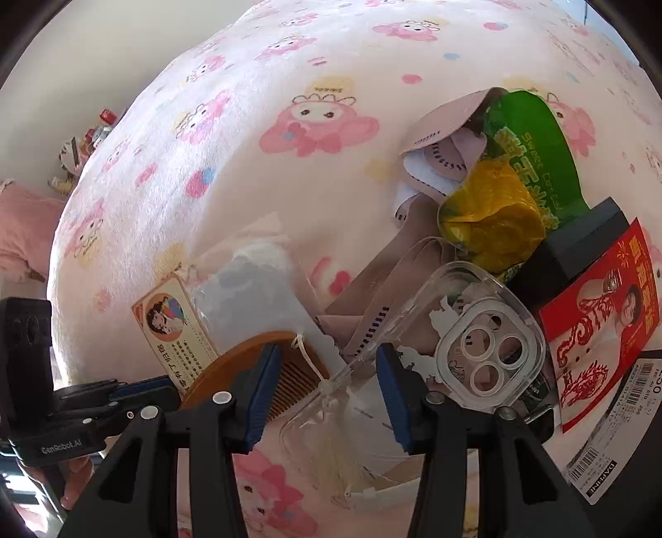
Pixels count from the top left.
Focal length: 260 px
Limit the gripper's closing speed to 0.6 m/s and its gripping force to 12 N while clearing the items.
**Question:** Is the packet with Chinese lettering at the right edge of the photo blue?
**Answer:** No, the packet at the right edge is red.

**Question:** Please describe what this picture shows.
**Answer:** A black two-fingered gripper is held over a pink, cartoon-patterned plush blanket on which assorted items lie in a pile, including a comb, a clear plastic container, a red packet and a green and gold wrapper.

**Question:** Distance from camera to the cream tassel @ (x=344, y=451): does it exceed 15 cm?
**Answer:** No

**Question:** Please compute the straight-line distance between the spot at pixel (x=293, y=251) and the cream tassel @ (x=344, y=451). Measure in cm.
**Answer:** It comes to 11.3 cm.

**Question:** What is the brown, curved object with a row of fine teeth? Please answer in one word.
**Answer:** Comb

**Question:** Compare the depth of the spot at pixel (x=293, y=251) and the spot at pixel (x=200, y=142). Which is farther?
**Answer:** The spot at pixel (x=200, y=142).

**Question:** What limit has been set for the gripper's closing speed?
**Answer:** The gripper's closing speed is limited to 0.6 m/s.

